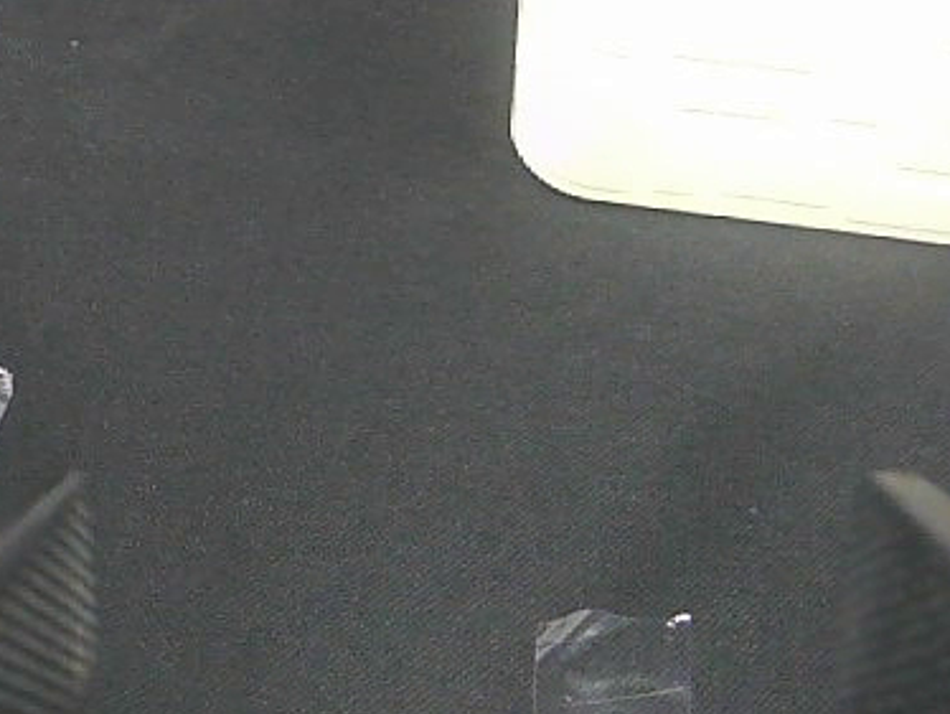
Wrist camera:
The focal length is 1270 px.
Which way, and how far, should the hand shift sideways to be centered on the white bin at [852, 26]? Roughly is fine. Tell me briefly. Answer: Something like 5 inches right.
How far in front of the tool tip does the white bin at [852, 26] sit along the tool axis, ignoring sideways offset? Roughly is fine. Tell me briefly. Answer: 11 inches in the pointing direction.
